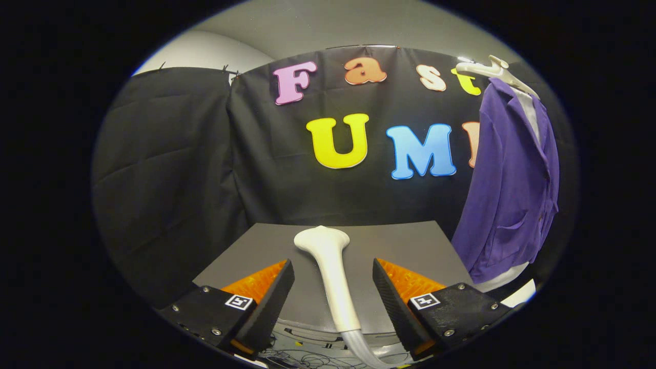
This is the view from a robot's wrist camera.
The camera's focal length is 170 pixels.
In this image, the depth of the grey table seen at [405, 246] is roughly 326 mm.
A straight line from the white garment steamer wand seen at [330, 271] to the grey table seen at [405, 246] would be 182 mm long.
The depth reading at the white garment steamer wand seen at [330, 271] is 246 mm.
